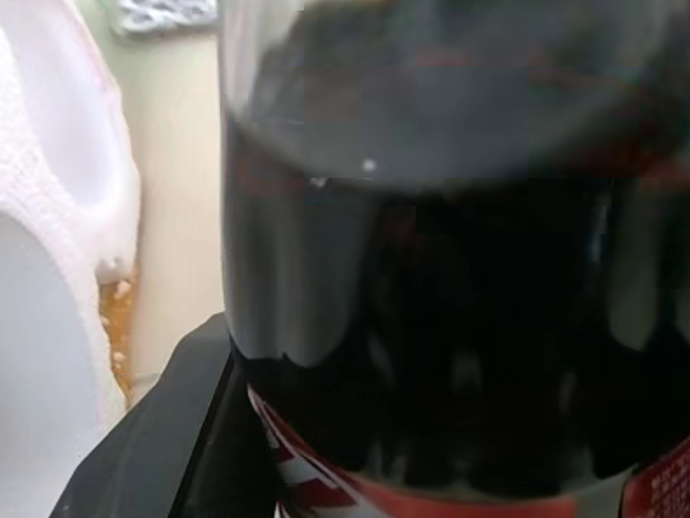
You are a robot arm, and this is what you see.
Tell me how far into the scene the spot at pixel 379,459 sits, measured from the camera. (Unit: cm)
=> approximately 5.9 centimetres
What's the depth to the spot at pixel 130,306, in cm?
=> approximately 21.1 centimetres
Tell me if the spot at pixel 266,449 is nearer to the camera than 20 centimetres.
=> yes
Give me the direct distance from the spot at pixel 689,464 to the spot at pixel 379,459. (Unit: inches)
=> approximately 1.1 inches
